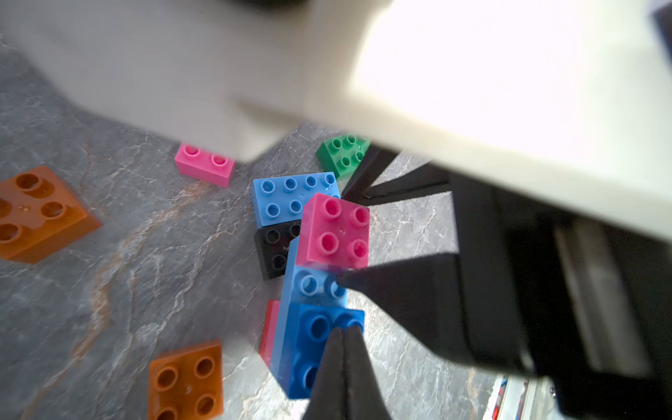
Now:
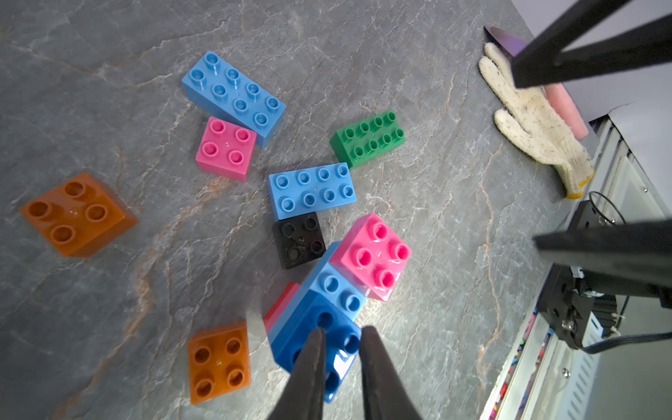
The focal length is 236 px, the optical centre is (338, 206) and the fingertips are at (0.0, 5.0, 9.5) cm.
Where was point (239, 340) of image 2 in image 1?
[212, 358]
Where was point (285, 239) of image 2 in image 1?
[268, 248]
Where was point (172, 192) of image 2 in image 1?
[145, 195]
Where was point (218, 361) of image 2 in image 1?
[185, 385]
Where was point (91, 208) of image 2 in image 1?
[46, 204]
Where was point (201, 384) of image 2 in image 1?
[162, 413]
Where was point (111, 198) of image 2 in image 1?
[71, 196]
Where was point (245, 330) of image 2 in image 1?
[219, 349]
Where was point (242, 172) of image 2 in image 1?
[225, 175]
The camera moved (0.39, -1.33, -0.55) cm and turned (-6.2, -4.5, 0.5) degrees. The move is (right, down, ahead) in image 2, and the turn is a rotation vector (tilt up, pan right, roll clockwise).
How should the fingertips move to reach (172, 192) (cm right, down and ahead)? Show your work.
In image 1: (145, 195)
Lens distortion: small
With the camera's turn undone = (145, 195) rotated by (6.2, 4.5, -0.5) degrees = (172, 172)
Disparity in y = 172 − 192 = -20 px
Pixels from centre = 172 − 206 = -34 px
Depth = (focal length × move down − pixels from centre × move ahead) ÷ disparity = (236 × (-1.33) − (-34) × (-0.55)) ÷ (-20) = (-313.88 − 18.7) ÷ (-20) = -332.58 ÷ (-20) = 16.6 cm
Right of the camera = (x − centre x) × depth ÷ focal length = (172 − 338) × 16.6 ÷ 236 = -11.7 cm
Down from the camera = (y − centre y) × depth ÷ focal length = (192 − 206) × 16.6 ÷ 236 = -1.0 cm
Offset = (right, down, depth) − fingertips = (-11.7, -1.0, 16.6) − (0.0, 5.0, 9.5) = (-11.7, -6.0, 7.1) cm
Is that point where the fingertips would close? no
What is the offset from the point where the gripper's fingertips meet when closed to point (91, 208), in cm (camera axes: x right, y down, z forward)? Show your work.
In image 1: (46, 204)
Lens distortion: small
With the camera's turn undone = (46, 204) rotated by (6.2, 4.5, -0.5) degrees = (87, 182)
Disparity in y = 182 − 208 = -26 px
Pixels from centre = 182 − 206 = -24 px
Depth = (focal length × move down − pixels from centre × move ahead) ÷ disparity = (236 × (-1.33) − (-24) × (-0.55)) ÷ (-26) = (-313.88 − 13.2) ÷ (-26) = -327.08 ÷ (-26) = 12.6 cm
Right of the camera = (x − centre x) × depth ÷ focal length = (91 − 338) × 12.6 ÷ 236 = -13.2 cm
Down from the camera = (y − centre y) × depth ÷ focal length = (208 − 206) × 12.6 ÷ 236 = 0.1 cm
Offset = (right, down, depth) − fingertips = (-13.2, 0.1, 12.6) − (0.0, 5.0, 9.5) = (-13.2, -4.9, 3.1) cm
Is that point where the fingertips would close? no
